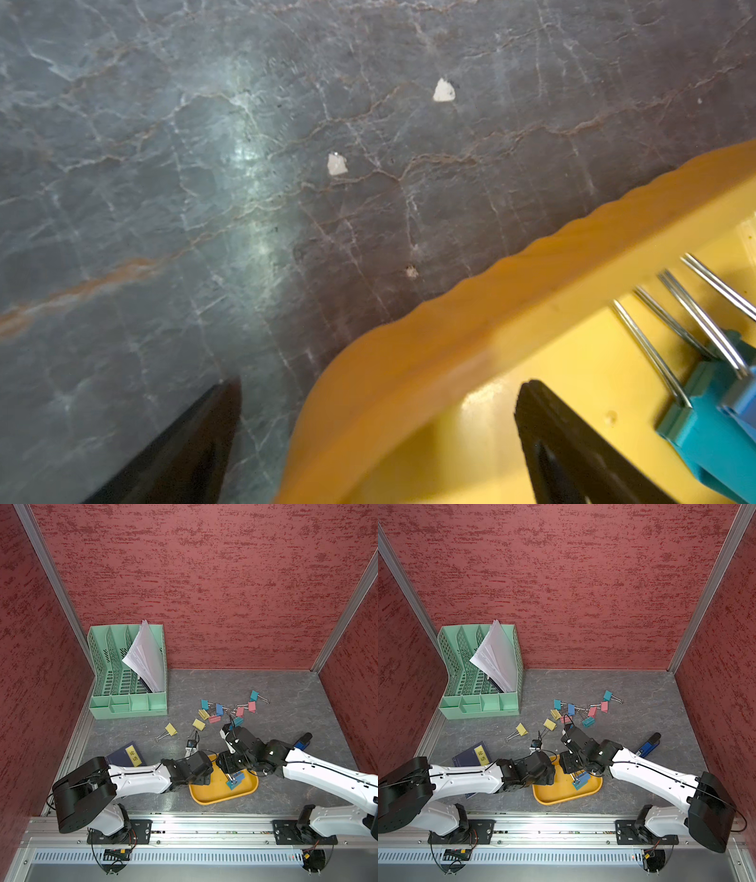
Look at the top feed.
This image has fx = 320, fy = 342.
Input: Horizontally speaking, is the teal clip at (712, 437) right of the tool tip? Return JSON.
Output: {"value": true}
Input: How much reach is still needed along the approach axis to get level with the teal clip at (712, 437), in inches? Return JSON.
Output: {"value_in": 0.4}
